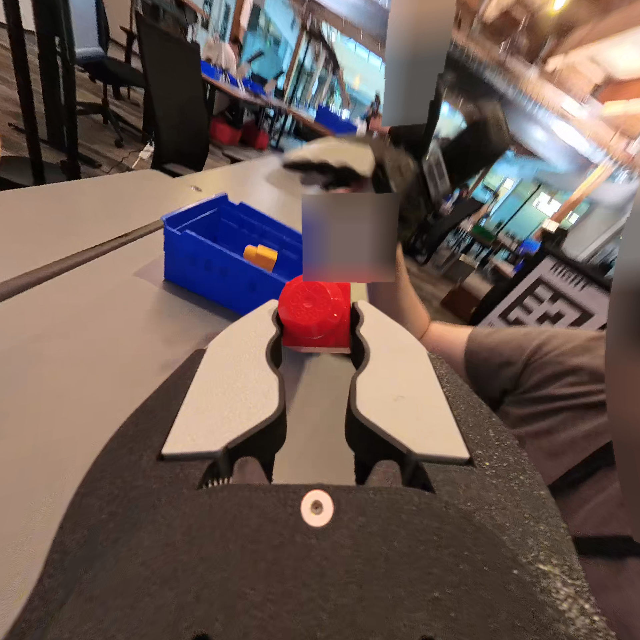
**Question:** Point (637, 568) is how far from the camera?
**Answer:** 226 millimetres

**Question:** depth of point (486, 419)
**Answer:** 71 millimetres

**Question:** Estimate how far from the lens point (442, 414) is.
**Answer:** 72 millimetres

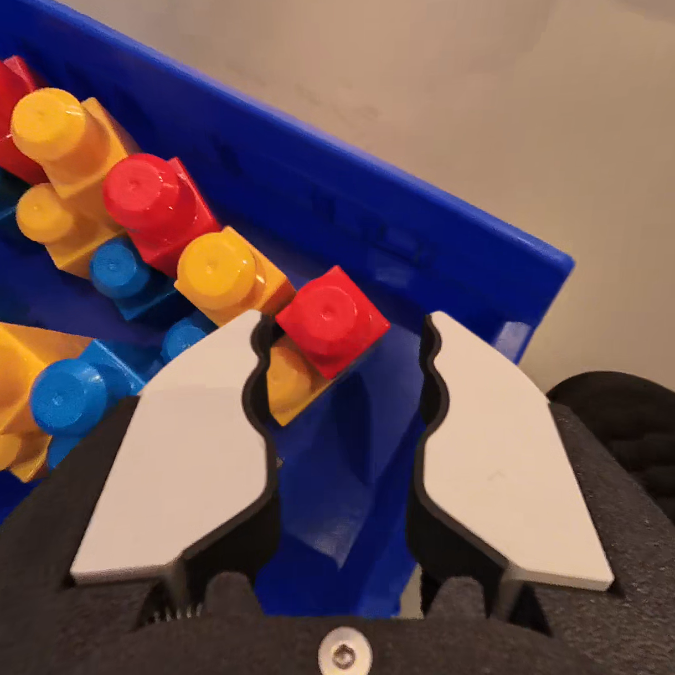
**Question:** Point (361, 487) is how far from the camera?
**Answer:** 233 millimetres

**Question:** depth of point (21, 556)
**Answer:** 63 millimetres

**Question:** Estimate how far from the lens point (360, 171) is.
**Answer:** 151 millimetres

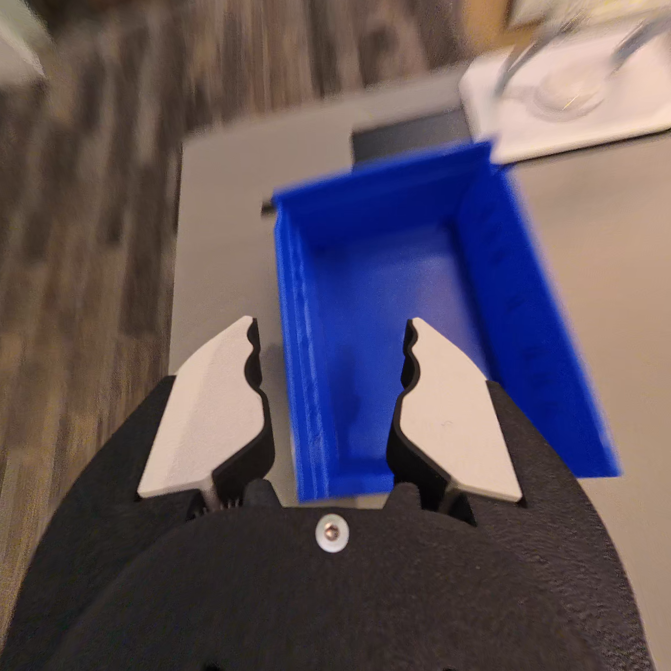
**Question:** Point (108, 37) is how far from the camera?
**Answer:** 1904 millimetres

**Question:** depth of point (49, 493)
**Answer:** 1164 millimetres

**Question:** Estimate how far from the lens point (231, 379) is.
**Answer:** 88 millimetres

